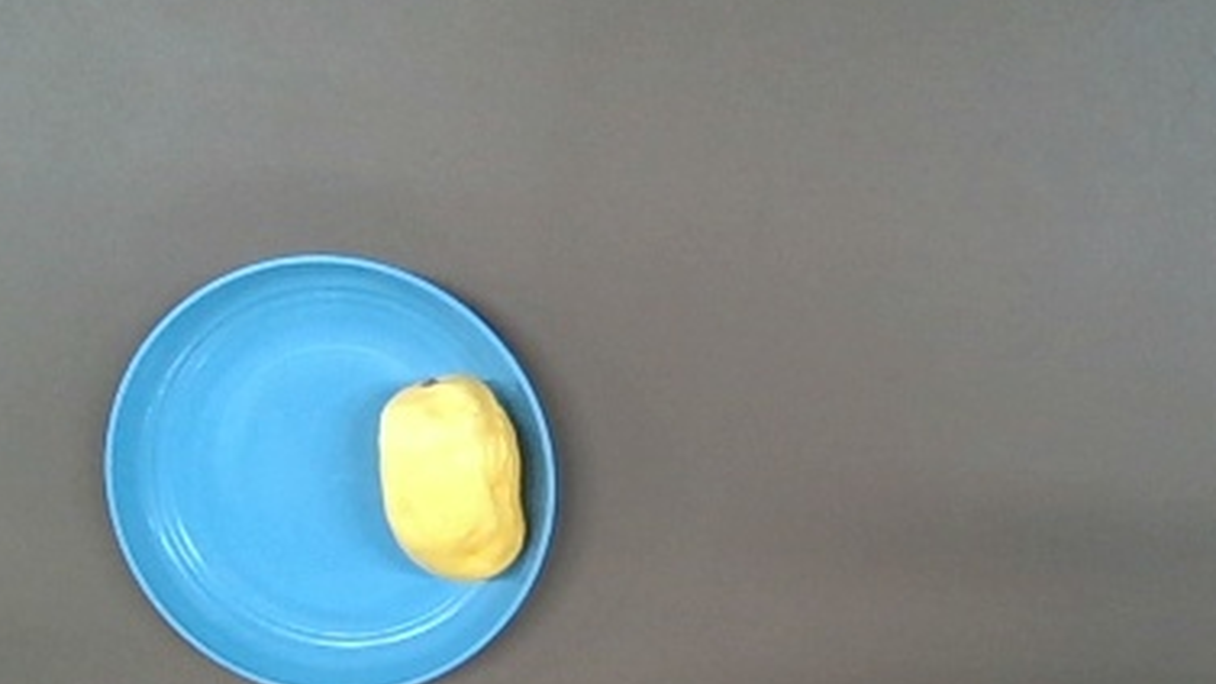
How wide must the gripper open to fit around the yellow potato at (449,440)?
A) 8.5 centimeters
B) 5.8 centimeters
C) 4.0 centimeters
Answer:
B
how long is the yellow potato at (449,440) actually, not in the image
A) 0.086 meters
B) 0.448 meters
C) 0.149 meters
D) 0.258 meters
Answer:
A
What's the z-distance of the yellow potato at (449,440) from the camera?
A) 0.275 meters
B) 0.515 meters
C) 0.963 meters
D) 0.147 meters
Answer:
B
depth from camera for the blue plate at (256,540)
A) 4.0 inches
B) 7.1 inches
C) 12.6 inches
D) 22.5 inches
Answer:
D
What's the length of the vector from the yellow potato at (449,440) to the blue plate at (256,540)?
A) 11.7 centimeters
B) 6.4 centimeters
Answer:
A
